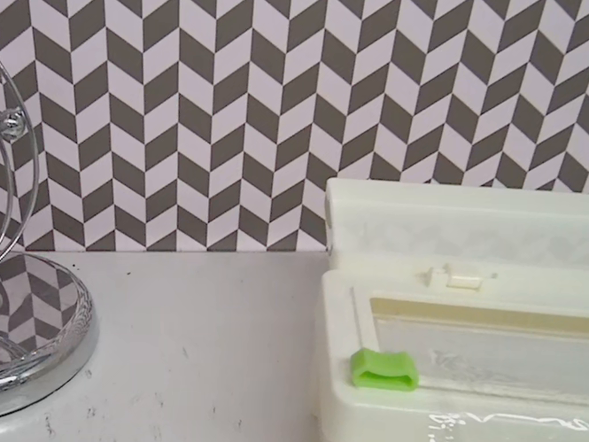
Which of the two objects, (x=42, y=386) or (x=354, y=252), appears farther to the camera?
(x=354, y=252)

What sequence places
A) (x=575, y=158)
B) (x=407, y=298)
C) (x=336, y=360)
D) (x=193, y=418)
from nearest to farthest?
1. (x=336, y=360)
2. (x=193, y=418)
3. (x=407, y=298)
4. (x=575, y=158)

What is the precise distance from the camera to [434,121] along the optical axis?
1.691 ft

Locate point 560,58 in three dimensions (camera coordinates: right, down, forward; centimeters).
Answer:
(17.9, -10.6, 52.0)

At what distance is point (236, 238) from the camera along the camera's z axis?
0.50 metres

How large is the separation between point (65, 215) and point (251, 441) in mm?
247

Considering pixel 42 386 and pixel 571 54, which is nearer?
pixel 42 386

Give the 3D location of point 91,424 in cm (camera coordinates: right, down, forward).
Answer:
(-10.7, 10.3, 29.8)

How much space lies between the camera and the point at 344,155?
50.5 cm

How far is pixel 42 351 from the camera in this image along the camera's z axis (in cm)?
31.7

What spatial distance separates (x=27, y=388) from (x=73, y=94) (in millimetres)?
219

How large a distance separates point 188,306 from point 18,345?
13.2 centimetres

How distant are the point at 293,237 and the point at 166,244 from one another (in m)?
0.10

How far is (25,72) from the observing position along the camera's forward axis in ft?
1.34

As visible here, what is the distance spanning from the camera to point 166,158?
466 mm

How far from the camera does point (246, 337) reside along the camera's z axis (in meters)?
0.39

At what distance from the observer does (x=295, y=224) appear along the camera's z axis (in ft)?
1.69

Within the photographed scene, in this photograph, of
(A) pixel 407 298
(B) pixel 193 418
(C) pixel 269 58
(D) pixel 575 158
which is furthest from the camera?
(D) pixel 575 158

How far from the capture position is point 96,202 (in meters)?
0.46

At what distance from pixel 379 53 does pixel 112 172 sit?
211mm

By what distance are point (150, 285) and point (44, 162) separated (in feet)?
0.40

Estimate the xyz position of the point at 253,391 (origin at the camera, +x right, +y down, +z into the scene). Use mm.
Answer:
(-25, 93, 343)
